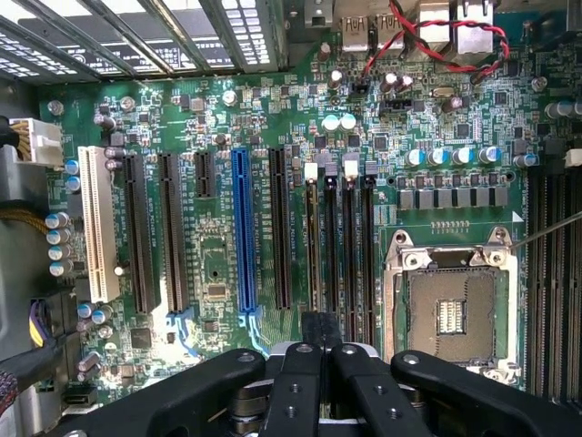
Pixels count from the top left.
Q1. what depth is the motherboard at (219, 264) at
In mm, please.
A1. approximately 210 mm

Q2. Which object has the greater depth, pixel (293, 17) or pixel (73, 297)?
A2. pixel (73, 297)

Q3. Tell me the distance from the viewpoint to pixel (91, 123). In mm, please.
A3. approximately 205 mm

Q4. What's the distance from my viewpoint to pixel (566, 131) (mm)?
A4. approximately 198 mm

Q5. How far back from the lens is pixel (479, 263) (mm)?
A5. approximately 204 mm

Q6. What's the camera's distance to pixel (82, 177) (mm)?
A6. approximately 193 mm

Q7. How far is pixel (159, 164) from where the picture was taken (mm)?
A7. approximately 199 mm

